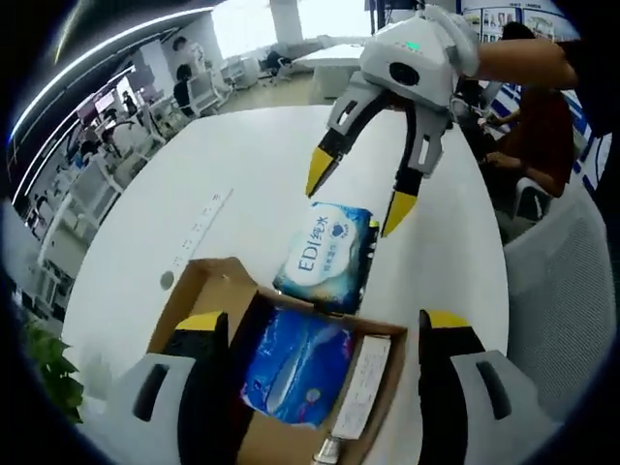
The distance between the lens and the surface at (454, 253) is 27.9 cm.
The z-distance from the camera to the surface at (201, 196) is 42.9 cm.
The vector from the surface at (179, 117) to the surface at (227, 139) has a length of 336.0 cm.
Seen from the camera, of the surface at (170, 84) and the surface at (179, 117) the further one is the surface at (170, 84).
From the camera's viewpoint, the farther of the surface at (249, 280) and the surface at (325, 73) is the surface at (325, 73).
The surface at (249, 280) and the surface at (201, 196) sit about 33.3 cm from each other.
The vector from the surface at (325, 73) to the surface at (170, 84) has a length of 448.2 cm.
